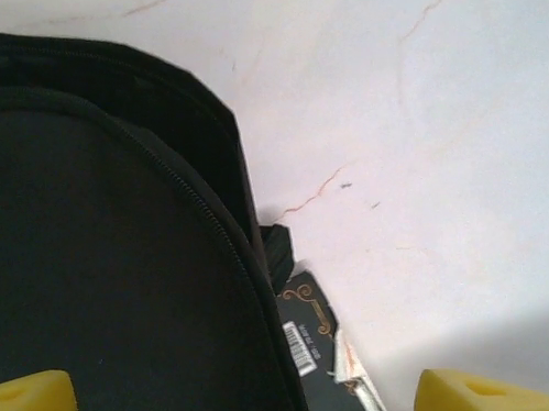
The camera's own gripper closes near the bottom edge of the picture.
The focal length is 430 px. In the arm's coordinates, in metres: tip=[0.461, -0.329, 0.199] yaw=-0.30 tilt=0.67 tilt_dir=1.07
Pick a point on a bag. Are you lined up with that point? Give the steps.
Bag: pixel (73, 231)
Where the gripper would land if it went straight down: (200, 348)
Error right in the image ≈ -0.058 m
Error up in the image ≈ 0.052 m
Image right, in the arm's axes = (cos(yaw), sin(yaw)) = (cos(-0.30), sin(-0.30)) = (0.955, -0.296)
Image up, in the arm's axes = (-sin(yaw), cos(yaw)) = (0.296, 0.955)
Move = error right × image right + error up × image up = -0.058 × (0.955, -0.296) + 0.052 × (0.296, 0.955) = (-0.040, 0.067) m
New position = tip + move = (0.461, -0.329) + (-0.040, 0.067) = (0.421, -0.262) m
Length of the move = √((-0.040)² + 0.067²) = 0.078 m
Lined up (within 0.02 m)? 0.078 ≥ 0.02, so no
